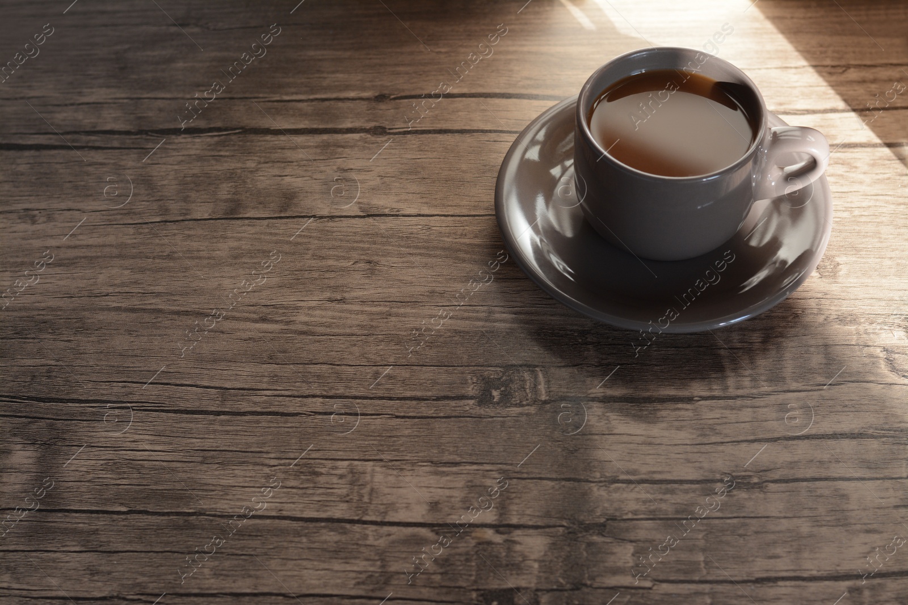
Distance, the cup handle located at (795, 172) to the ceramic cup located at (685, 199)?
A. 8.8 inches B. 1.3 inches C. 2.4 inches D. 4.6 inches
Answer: C. 2.4 inches
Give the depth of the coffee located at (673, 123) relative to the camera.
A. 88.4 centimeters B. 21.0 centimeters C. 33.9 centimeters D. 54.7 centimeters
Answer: C. 33.9 centimeters
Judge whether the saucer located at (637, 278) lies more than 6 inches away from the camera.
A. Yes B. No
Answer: A. Yes
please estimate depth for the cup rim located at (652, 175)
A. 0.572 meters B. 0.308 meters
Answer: B. 0.308 meters
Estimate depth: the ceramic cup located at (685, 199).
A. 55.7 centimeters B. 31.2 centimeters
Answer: B. 31.2 centimeters
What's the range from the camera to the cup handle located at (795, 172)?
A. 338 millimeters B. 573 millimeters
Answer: A. 338 millimeters
